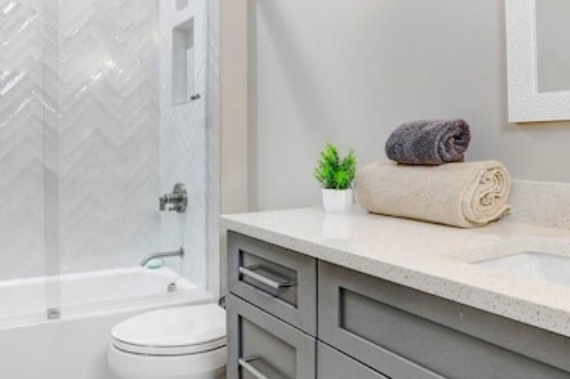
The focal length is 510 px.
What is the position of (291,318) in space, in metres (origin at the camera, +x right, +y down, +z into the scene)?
(0.01, 0.29, 1.20)

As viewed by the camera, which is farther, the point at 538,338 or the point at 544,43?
the point at 544,43

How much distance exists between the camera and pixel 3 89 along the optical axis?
2522mm

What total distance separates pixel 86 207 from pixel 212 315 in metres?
1.19

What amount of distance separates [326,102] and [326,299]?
3.19 ft

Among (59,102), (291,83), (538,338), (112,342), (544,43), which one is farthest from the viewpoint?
(59,102)

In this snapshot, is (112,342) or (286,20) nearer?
(112,342)

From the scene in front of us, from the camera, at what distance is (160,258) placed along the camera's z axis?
275cm

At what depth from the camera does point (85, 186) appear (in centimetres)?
273

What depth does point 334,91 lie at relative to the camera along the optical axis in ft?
6.07

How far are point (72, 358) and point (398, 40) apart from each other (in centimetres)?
175

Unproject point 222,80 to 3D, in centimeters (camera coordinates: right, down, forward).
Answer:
(-29, -50, 229)

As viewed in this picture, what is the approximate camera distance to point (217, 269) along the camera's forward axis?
2430 millimetres

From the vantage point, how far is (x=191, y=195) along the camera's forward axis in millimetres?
2647

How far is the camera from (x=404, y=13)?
156 cm

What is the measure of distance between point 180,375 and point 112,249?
4.33ft

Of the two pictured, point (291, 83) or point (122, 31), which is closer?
point (291, 83)

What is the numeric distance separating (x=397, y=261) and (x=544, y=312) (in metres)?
0.26

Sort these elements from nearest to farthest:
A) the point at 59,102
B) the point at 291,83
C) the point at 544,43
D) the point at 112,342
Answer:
the point at 544,43 → the point at 112,342 → the point at 291,83 → the point at 59,102

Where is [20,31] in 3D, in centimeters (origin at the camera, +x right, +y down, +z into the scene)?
(-143, -85, 252)

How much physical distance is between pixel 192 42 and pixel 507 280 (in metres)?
2.14

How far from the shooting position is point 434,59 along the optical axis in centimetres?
148

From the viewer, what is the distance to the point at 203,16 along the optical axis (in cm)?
245
